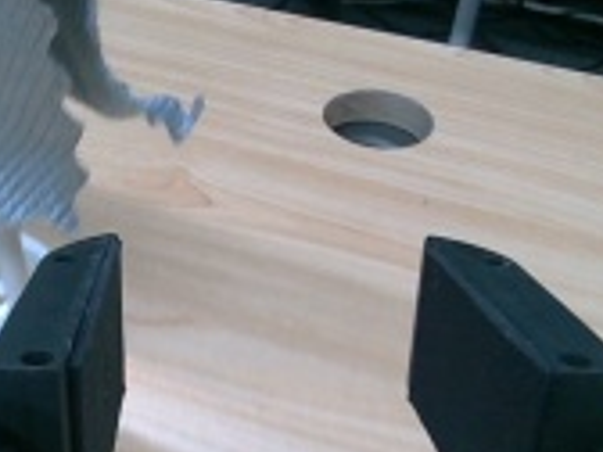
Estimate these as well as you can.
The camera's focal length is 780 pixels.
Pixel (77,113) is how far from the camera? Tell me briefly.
Measured from the camera, pixel (77,113) is 35.1 centimetres away.
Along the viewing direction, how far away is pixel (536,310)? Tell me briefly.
The distance between the lens and pixel (536,310) is 8.8 centimetres.
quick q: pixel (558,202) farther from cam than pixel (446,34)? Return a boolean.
False
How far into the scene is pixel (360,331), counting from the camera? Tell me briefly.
The distance between the lens and pixel (360,331) is 26.2 centimetres.
